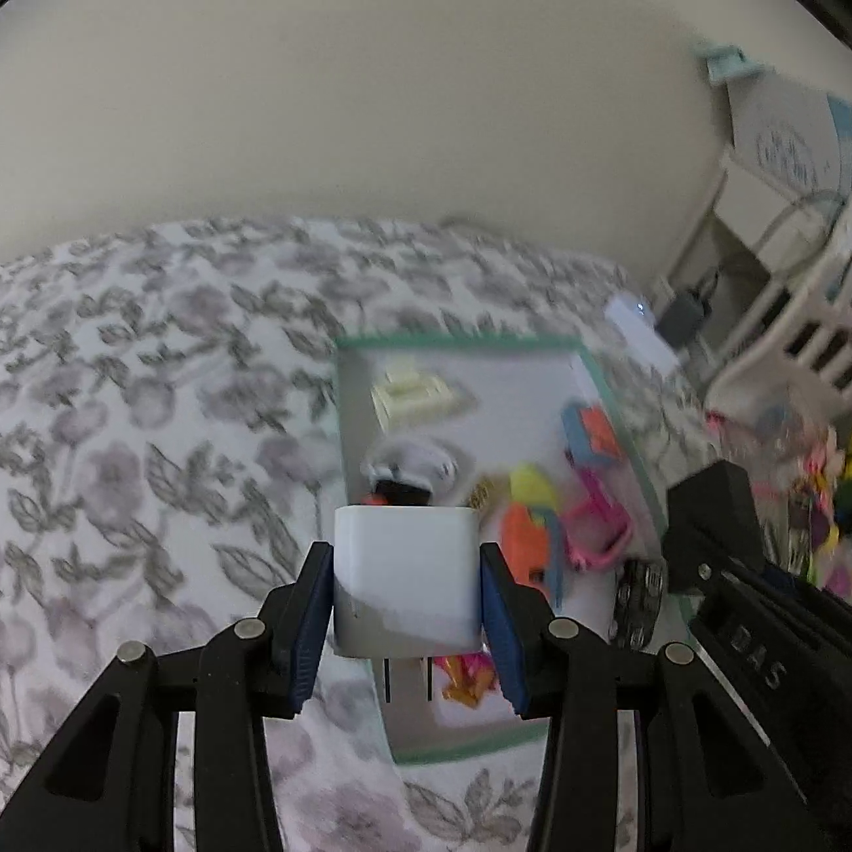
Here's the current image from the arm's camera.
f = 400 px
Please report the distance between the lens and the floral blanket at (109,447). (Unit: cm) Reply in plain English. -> The camera is 25.0 centimeters from the floral blanket at (109,447).
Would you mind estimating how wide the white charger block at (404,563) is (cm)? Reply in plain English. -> Something like 3.7 centimeters.
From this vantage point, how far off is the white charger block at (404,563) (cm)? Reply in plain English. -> About 10.0 centimeters.
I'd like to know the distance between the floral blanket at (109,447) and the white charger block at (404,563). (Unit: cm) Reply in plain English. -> Looks like 27.1 centimeters.
